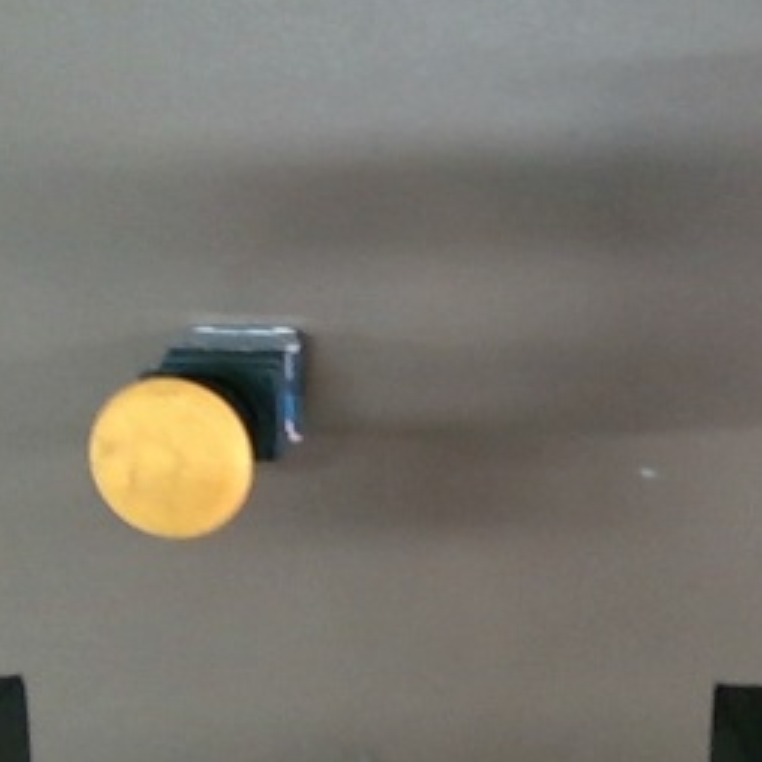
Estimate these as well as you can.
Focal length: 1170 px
Question: Suppose a robot must pull the yellow button at (172, 466), not push it, so it lines up with the image centre. Which side of the yellow button at (172, 466) should the gripper hold, left or right?
Answer: right

Question: Rotate the picture 90 degrees clockwise: which edge, top or bottom, is the yellow button at (172, 466) now closer to?
Answer: top

